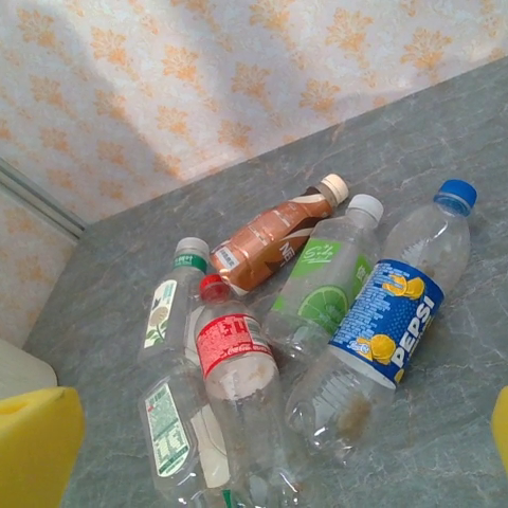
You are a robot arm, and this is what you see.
As viewed by the camera, the gripper fingers sit, relative to the lime-label bottle @ (318, 291), on the left.
To place the brown bottle @ (271, 238) at the white-and-green-label bottle @ (163, 312), the robot would have to move it horizontally to the left in the image.
Horizontal move in the image needed to bring the lime-label bottle @ (318, 291) to the red-label bottle @ (234, 349): left.
Considering only the image's vertical axis, the way the brown bottle @ (271, 238) lies from the red-label bottle @ (234, 349) is up.
